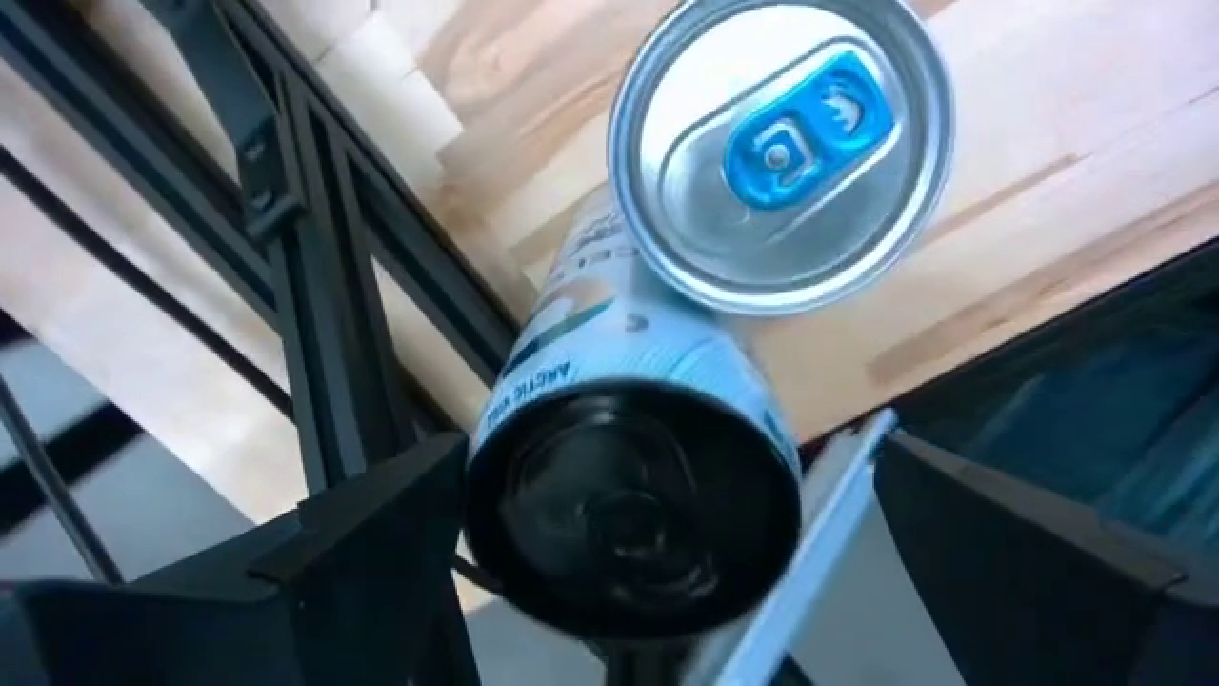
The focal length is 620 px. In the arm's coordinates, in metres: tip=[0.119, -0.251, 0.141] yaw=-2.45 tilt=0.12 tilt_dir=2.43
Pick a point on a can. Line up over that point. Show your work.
Can: pixel (633, 511)
Spot straight below the gripper: (672, 456)
Offset right in the image ≈ -0.007 m
Offset up in the image ≈ -0.001 m
Image right, in the arm's axes = (cos(yaw), sin(yaw)) = (cos(-2.45), sin(-2.45)) = (-0.770, -0.638)
Image up, in the arm's axes = (-sin(yaw), cos(yaw)) = (0.638, -0.770)
Move = offset right × image right + offset up × image up = -0.007 × (-0.770, -0.638) + (-0.001) × (0.638, -0.770) = (0.005, 0.005) m
Goal = tip + move = (0.119, -0.251) + (0.005, 0.005) = (0.124, -0.246) m
Length of the move = √(0.005² + 0.005²) = 0.007 m
Lined up before the move (within 0.02 m)? 0.007 < 0.02, so yes
